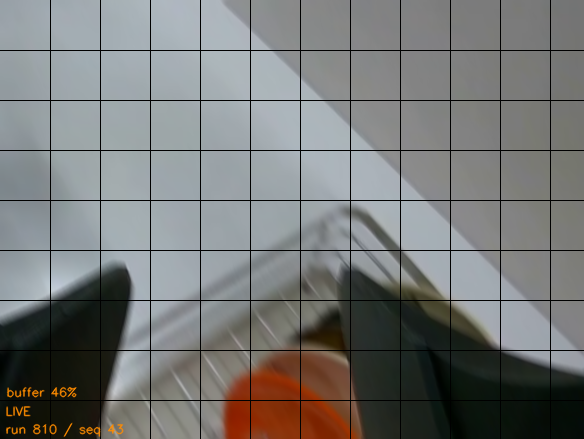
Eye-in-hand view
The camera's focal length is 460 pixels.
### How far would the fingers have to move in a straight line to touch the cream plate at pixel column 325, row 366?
7 inches

